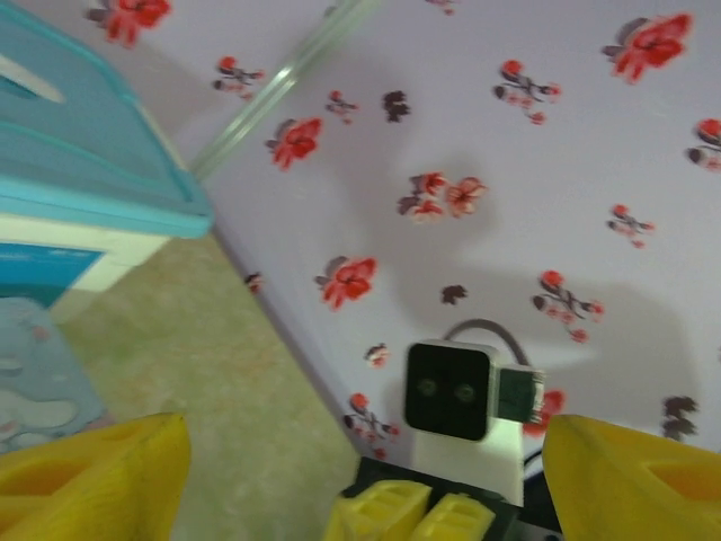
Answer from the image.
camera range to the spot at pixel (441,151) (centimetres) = 74
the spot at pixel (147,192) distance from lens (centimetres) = 34
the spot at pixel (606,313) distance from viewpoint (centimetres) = 66
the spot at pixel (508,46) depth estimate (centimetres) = 71
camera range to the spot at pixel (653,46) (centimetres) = 65
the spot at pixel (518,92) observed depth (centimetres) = 71
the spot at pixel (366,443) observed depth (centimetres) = 76
